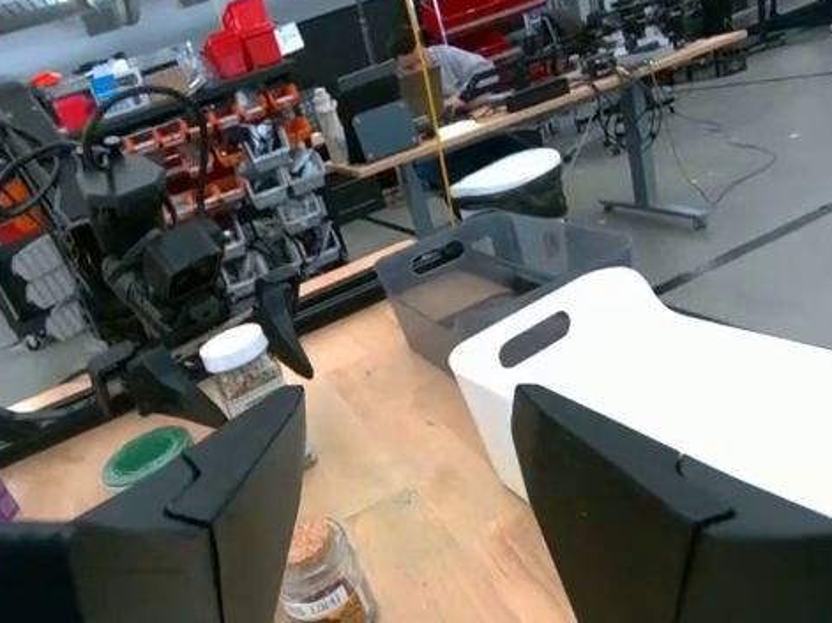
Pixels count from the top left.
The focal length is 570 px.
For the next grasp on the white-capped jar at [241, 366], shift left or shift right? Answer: left
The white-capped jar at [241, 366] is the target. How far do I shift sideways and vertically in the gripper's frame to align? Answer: left: 84 mm / down: 109 mm
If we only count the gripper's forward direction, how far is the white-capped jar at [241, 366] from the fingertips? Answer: ~239 mm
